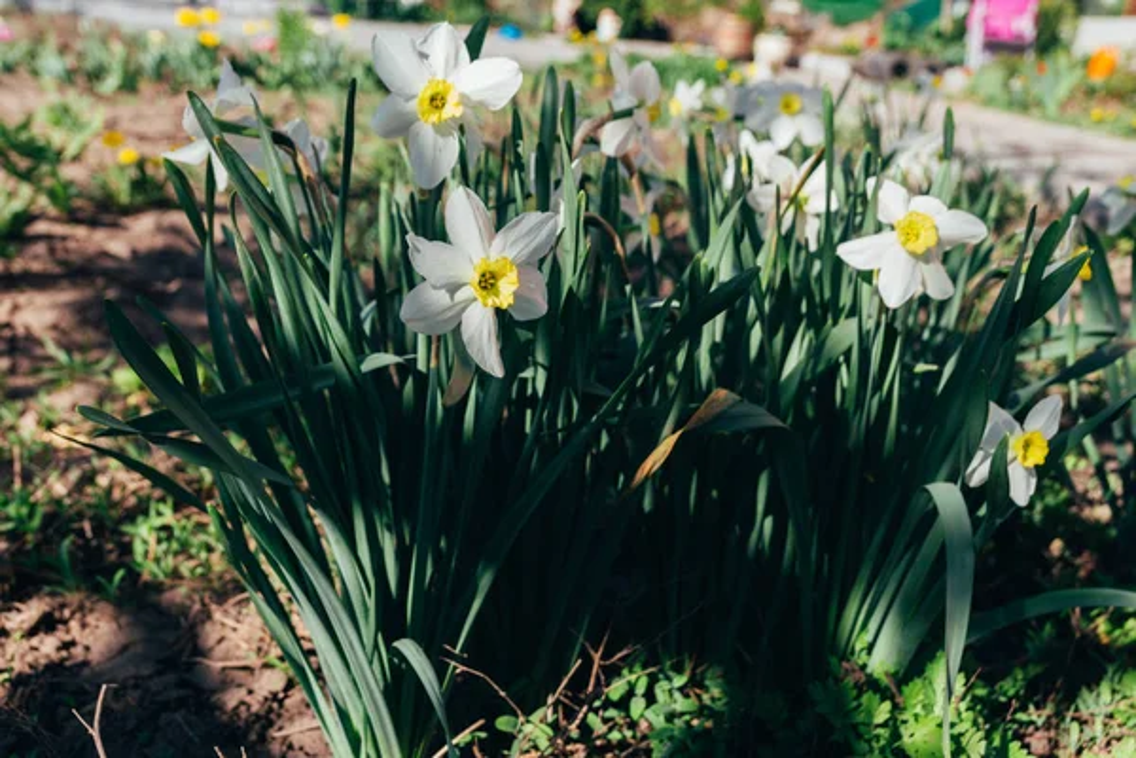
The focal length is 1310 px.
[request] What is the direct line distance between point (754, 535) and the white petal at (434, 307)?
(A) 8 cm
(B) 42 cm
(C) 14 cm
(D) 24 cm
[reply] (D)
[request] Work out how far point (676, 539) is from point (396, 57).
(A) 85 cm
(B) 50 cm
(C) 17 cm
(D) 29 cm
[reply] (D)
[request] What's the distance from my viewpoint to the white petal at (434, 307)?
(A) 17 cm
(B) 32 cm
(C) 58 cm
[reply] (C)
[request] Where along the depth axis is point (396, 57), counting from the camera?
(A) 33 cm
(B) 62 cm
(C) 118 cm
(D) 224 cm
[reply] (B)
